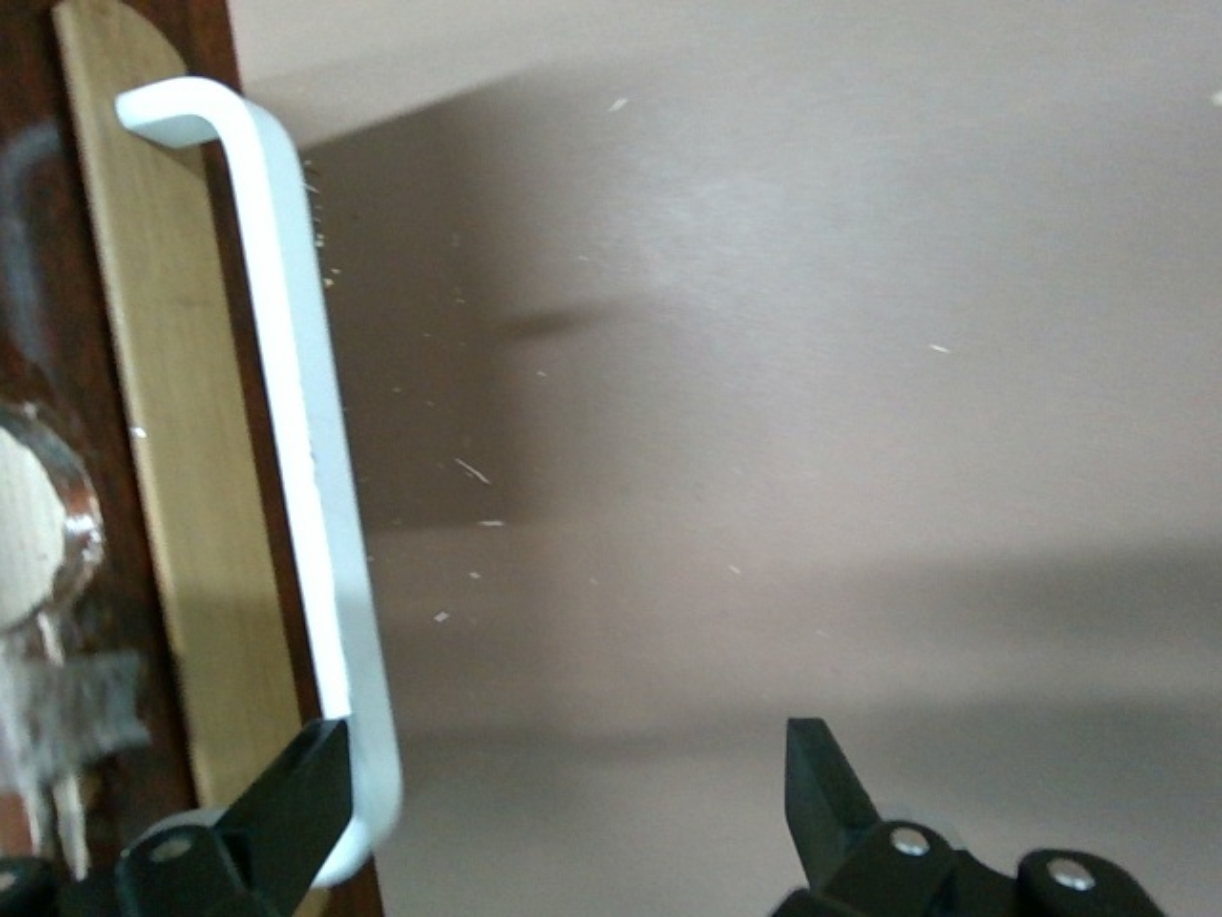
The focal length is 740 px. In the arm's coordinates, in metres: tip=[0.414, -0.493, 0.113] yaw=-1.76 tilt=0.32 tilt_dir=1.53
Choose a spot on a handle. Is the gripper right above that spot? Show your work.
Handle: pixel (176, 113)
Where the gripper would land: (690, 590)
Offset right in the image ≈ -0.084 m
Offset up in the image ≈ 0.141 m
Image right, in the arm's axes = (cos(yaw), sin(yaw)) = (cos(-1.76), sin(-1.76)) = (-0.188, -0.982)
Image up, in the arm's axes = (-sin(yaw), cos(yaw)) = (0.982, -0.188)
Move = offset right × image right + offset up × image up = -0.084 × (-0.188, -0.982) + 0.141 × (0.982, -0.188) = (0.154, 0.056) m
Goal = tip + move = (0.414, -0.493) + (0.154, 0.056) = (0.568, -0.437) m
Length of the move = √(0.154² + 0.056²) = 0.164 m
Lined up (within 0.02 m)? 0.164 ≥ 0.02, so no
